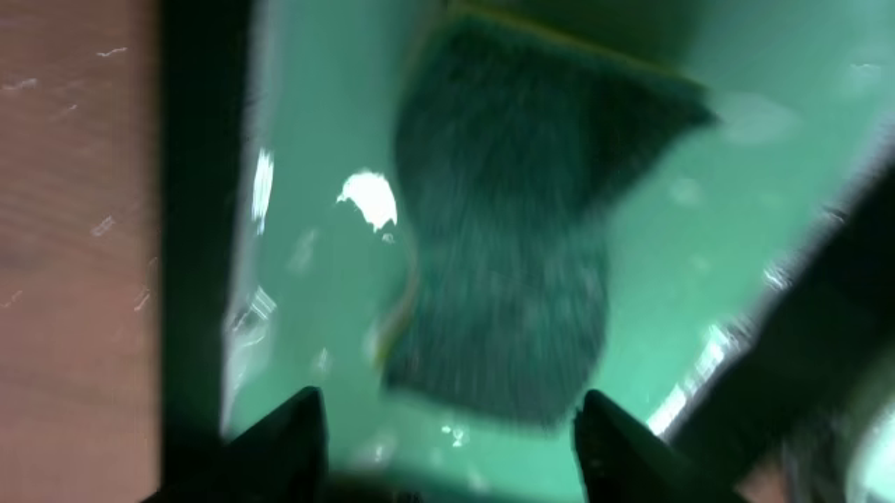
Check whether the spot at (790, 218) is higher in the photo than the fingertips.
Yes.
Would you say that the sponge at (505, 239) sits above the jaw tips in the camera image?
Yes.
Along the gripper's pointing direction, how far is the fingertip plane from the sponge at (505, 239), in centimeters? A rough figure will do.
Along the tool axis, the sponge at (505, 239) sits beyond the tool tip by 4 cm.
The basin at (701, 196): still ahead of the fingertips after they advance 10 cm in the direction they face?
No.
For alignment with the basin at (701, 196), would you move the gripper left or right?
Aligning the TCP with the basin at (701, 196) requires a shift to the right.
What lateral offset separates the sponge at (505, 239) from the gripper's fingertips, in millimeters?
The off-center distance of the sponge at (505, 239) from the gripper centerline is 16 mm to the right.
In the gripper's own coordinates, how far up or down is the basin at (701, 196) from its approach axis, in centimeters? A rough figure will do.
For the arm to point straight at the basin at (701, 196), its up/down shift in gripper coordinates is 3 cm up.
